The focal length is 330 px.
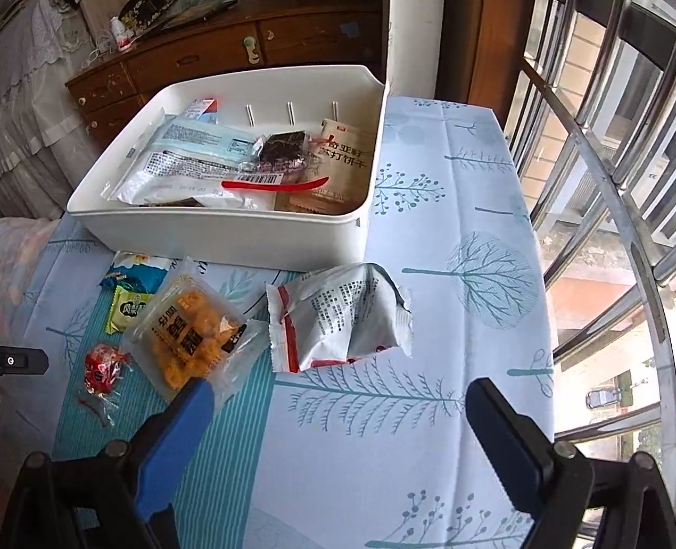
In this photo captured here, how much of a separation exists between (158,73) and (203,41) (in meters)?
0.210

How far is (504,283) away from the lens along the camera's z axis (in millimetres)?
262

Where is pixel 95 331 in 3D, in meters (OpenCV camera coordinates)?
(-0.253, 0.056, 0.267)

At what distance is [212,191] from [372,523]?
27.1 centimetres

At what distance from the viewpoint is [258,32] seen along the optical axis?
67.9cm

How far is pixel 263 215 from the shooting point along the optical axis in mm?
207

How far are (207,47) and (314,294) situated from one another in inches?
35.82

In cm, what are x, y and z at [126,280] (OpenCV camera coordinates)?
(-20.8, 0.3, 27.3)

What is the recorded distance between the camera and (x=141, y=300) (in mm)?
262

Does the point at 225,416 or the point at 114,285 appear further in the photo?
the point at 114,285

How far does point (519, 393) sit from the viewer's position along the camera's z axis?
21.2 cm

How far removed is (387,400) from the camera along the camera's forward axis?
22.2cm

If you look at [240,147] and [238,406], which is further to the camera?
[240,147]

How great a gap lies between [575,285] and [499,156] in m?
0.943

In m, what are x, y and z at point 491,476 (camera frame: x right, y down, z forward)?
(0.111, 0.145, 0.183)

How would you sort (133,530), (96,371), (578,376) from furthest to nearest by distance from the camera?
(578,376)
(96,371)
(133,530)

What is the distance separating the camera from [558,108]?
1.093 ft

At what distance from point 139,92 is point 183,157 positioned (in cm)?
95.9

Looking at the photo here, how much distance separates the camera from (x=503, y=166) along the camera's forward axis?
1.115ft

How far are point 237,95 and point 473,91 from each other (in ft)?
1.446

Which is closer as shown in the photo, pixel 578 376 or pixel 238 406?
pixel 238 406

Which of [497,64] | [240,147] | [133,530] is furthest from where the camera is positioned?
[497,64]

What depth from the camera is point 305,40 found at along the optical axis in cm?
70.1
